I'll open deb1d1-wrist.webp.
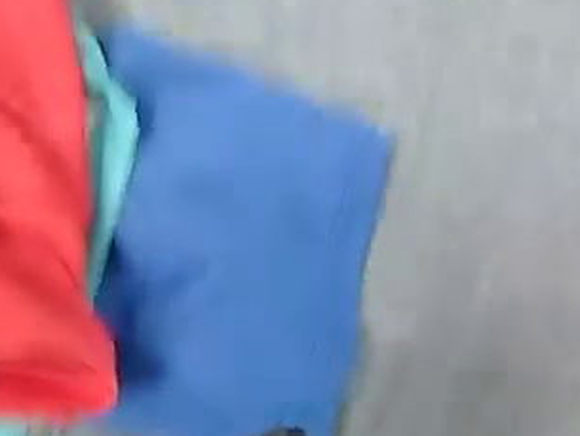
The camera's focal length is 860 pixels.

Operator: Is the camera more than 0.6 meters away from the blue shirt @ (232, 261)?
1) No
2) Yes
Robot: 1
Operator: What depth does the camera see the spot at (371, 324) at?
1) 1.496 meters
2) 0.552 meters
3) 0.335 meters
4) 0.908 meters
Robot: 3
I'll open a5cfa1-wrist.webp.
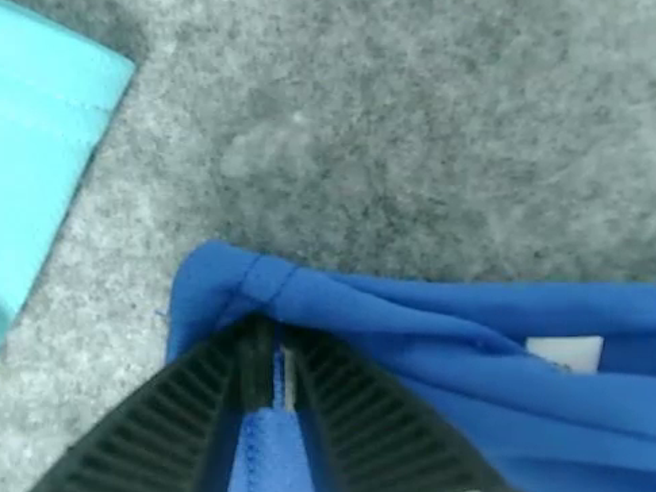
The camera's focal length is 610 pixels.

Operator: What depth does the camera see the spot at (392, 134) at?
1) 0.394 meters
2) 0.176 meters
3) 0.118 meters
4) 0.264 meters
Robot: 3
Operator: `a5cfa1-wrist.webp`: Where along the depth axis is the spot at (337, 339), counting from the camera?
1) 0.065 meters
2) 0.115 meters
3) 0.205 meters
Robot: 2
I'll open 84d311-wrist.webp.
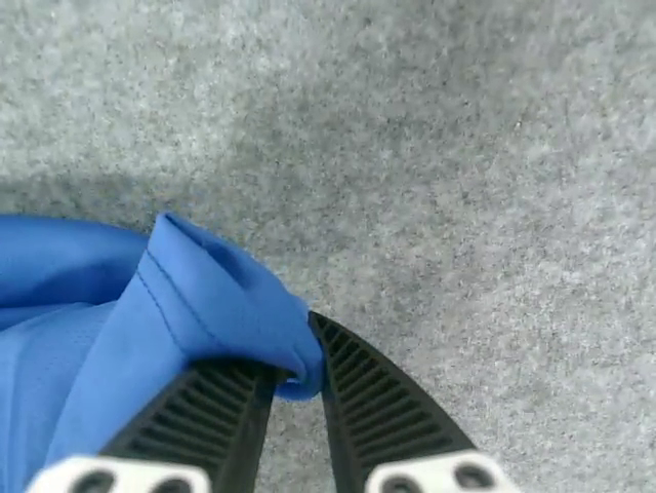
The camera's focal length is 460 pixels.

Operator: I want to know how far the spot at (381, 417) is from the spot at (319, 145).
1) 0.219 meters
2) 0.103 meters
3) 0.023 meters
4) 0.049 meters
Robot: 2
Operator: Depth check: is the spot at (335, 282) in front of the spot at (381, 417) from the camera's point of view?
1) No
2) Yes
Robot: 1
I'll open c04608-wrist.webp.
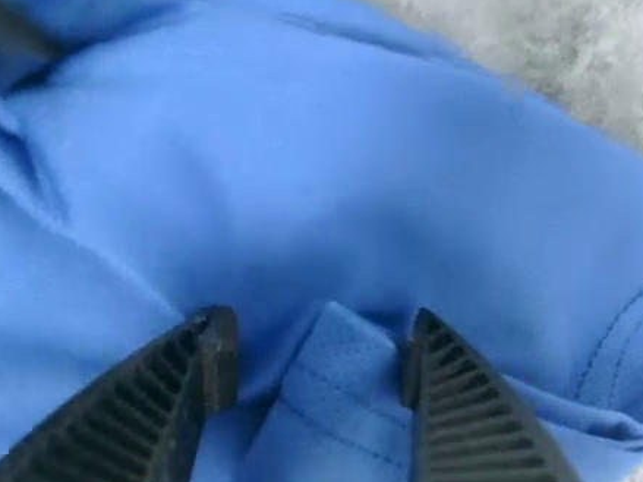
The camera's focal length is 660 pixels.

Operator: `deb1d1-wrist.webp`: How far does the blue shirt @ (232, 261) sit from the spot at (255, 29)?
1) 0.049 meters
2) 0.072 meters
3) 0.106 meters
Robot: 3
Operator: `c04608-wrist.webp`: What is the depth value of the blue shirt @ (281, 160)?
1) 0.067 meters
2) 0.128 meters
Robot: 2
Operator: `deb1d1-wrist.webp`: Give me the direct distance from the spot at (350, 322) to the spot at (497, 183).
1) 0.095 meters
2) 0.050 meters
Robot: 1
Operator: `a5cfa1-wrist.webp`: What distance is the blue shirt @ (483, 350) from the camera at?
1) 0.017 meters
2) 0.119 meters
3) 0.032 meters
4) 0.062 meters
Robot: 2
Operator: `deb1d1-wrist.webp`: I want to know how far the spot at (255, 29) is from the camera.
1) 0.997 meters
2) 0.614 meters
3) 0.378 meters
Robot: 3
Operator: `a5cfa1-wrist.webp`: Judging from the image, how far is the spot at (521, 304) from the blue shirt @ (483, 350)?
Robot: 0.011 meters
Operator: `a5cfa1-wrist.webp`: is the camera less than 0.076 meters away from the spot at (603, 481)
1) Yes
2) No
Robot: 2
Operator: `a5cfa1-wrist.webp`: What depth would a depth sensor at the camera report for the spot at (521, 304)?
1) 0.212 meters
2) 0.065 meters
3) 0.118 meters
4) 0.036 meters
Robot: 3
